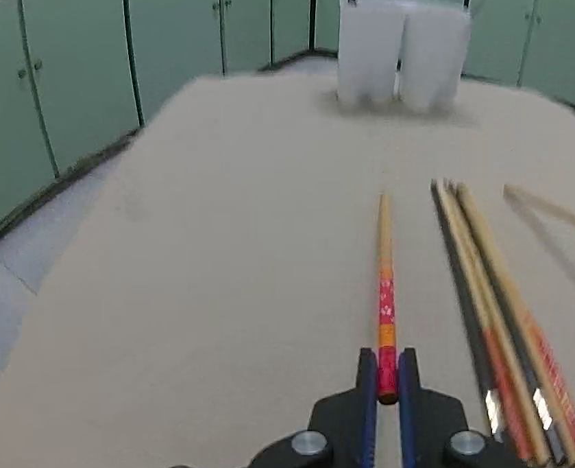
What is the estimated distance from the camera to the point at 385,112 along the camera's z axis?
18.22 inches

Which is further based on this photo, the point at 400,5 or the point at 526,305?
the point at 400,5

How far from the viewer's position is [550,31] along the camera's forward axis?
1.692 m

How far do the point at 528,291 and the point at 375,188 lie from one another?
148 mm

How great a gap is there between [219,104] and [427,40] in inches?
10.15

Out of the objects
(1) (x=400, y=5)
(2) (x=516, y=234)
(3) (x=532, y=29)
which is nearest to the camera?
(2) (x=516, y=234)

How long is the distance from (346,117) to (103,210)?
0.271 metres

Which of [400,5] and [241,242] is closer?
[241,242]

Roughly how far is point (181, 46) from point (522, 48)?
5.561 ft

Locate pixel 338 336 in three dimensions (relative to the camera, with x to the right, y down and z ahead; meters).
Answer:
(0.026, 0.055, 0.221)

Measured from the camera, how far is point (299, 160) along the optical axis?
14.88 inches

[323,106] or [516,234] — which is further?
[323,106]

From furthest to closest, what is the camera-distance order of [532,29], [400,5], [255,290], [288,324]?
[532,29] > [400,5] > [255,290] > [288,324]

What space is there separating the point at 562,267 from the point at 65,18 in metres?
1.532

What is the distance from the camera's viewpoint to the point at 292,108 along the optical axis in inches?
18.83

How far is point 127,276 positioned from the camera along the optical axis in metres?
0.272

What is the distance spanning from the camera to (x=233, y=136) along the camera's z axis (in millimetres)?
424

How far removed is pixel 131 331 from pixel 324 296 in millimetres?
118

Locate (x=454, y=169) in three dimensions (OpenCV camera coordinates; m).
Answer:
(0.148, -0.060, 0.357)

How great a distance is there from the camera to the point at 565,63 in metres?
1.730

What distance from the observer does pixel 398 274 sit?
255mm

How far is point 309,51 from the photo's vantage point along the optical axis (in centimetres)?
256.1

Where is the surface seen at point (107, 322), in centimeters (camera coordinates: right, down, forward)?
(-11.3, 5.1, 24.0)
